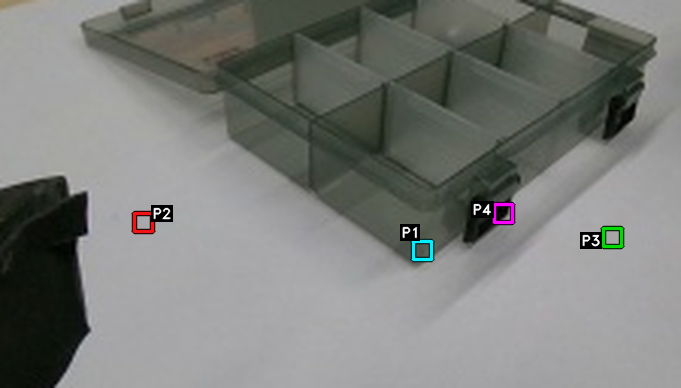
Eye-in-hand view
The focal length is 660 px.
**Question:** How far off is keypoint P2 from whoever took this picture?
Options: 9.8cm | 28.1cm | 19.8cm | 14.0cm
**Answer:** 28.1cm

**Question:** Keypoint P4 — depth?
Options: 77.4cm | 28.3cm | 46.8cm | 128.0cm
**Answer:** 28.3cm

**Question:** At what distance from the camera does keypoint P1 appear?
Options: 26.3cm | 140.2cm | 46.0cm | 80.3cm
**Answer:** 26.3cm

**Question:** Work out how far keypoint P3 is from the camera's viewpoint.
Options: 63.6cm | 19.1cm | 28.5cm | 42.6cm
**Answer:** 28.5cm

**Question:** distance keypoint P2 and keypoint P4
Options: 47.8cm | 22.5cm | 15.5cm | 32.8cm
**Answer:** 15.5cm

